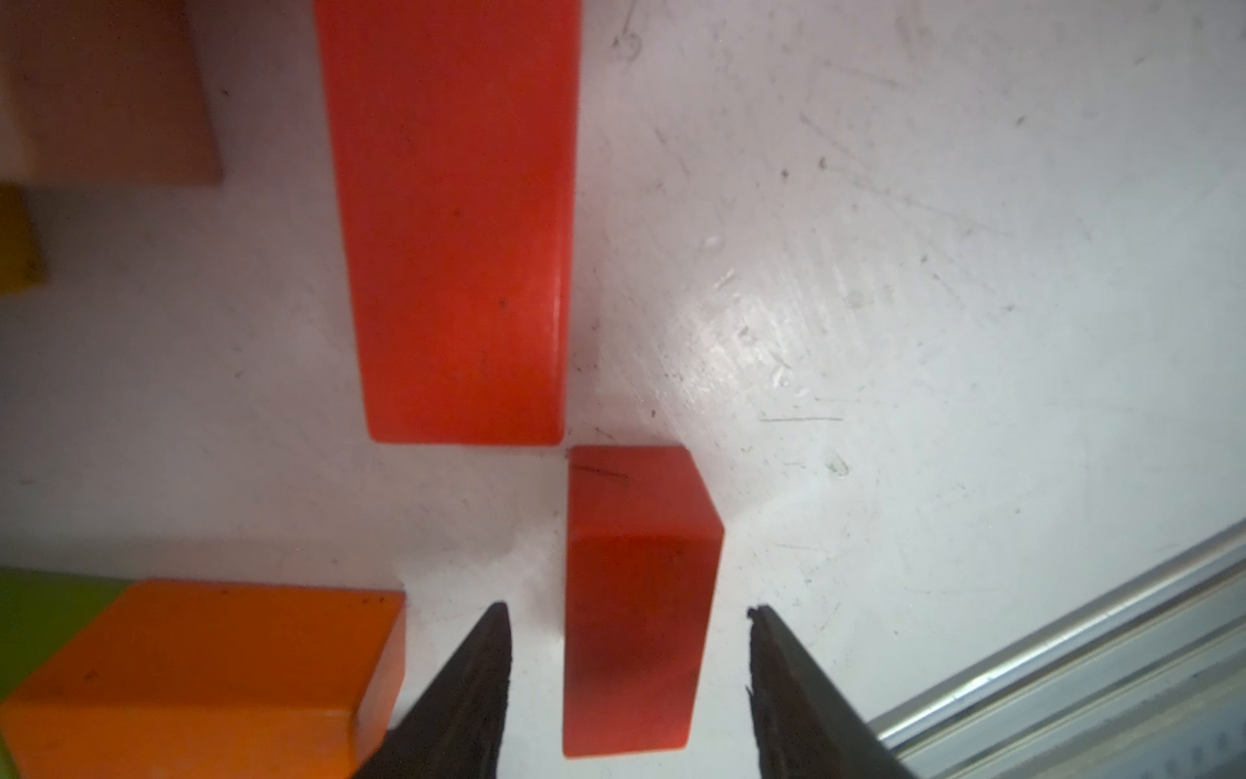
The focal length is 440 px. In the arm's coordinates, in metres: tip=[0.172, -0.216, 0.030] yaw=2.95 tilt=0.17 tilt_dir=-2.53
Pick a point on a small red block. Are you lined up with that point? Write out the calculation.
Small red block: pixel (638, 541)
Going straight down, the gripper lands at: (625, 629)
Offset right in the image ≈ 0.001 m
Offset up in the image ≈ 0.027 m
Image right, in the arm's axes = (cos(yaw), sin(yaw)) = (cos(2.95), sin(2.95)) = (-0.982, 0.190)
Image up, in the arm's axes = (-sin(yaw), cos(yaw)) = (-0.190, -0.982)
Move = offset right * image right + offset up * image up = 0.001 * (-0.982, 0.190) + 0.027 * (-0.190, -0.982) = (-0.006, -0.026) m
New position = tip + move = (0.172, -0.216) + (-0.006, -0.026) = (0.166, -0.242) m
Distance to move = sqrt((-0.006)^2 + (-0.026)^2) = 0.027 m
Lined up (within 0.02 m)? 0.027 >= 0.02, so no
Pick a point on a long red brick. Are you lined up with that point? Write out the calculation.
Long red brick: pixel (458, 223)
Going straight down, the gripper lands at: (625, 629)
Offset right in the image ≈ -0.023 m
Offset up in the image ≈ 0.078 m
Image right, in the arm's axes = (cos(yaw), sin(yaw)) = (cos(2.95), sin(2.95)) = (-0.982, 0.190)
Image up, in the arm's axes = (-sin(yaw), cos(yaw)) = (-0.190, -0.982)
Move = offset right * image right + offset up * image up = -0.023 * (-0.982, 0.190) + 0.078 * (-0.190, -0.982) = (0.008, -0.081) m
New position = tip + move = (0.172, -0.216) + (0.008, -0.081) = (0.180, -0.297) m
Distance to move = sqrt(0.008^2 + (-0.081)^2) = 0.081 m
Lined up (within 0.02 m)? 0.081 >= 0.02, so no
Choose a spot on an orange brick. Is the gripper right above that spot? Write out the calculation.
Orange brick: pixel (202, 668)
Going straight down, the gripper lands at: (625, 629)
Offset right in the image ≈ -0.085 m
Offset up in the image ≈ -0.001 m
Image right, in the arm's axes = (cos(yaw), sin(yaw)) = (cos(2.95), sin(2.95)) = (-0.982, 0.190)
Image up, in the arm's axes = (-sin(yaw), cos(yaw)) = (-0.190, -0.982)
Move = offset right * image right + offset up * image up = -0.085 * (-0.982, 0.190) + (-0.001) * (-0.190, -0.982) = (0.084, -0.015) m
New position = tip + move = (0.172, -0.216) + (0.084, -0.015) = (0.256, -0.231) m
Distance to move = sqrt(0.084^2 + (-0.015)^2) = 0.085 m
Lined up (within 0.02 m)? 0.085 >= 0.02, so no
